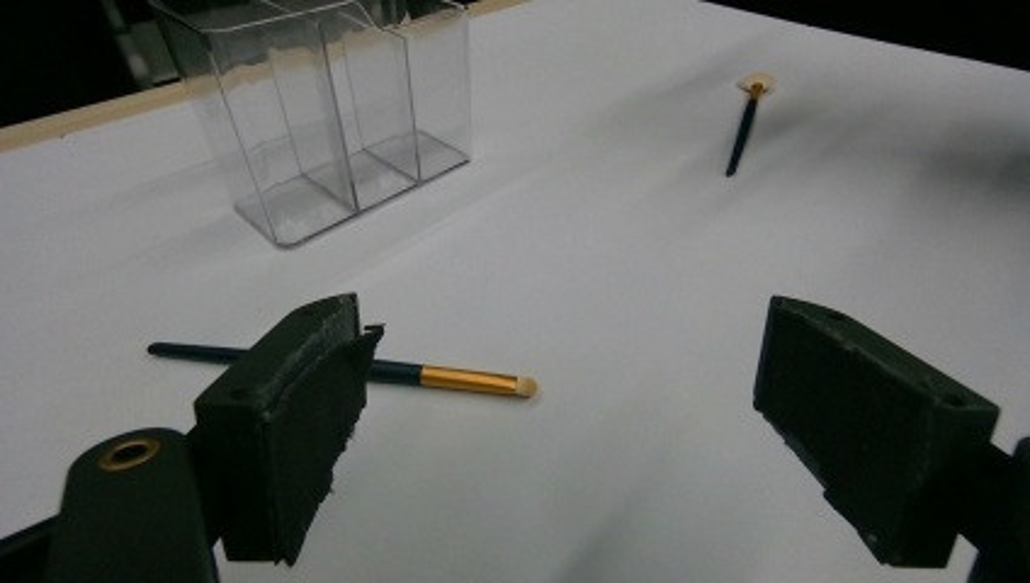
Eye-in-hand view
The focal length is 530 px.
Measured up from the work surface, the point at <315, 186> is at 2.6cm.
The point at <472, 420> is 0.0cm above the work surface.
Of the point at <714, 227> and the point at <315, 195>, the point at <315, 195> is higher.
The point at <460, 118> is 3.0cm above the work surface.
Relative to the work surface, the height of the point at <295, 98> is 6.9cm.
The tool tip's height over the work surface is 8.1cm.
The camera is 16.2cm above the work surface.
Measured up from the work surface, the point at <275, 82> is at 7.7cm.
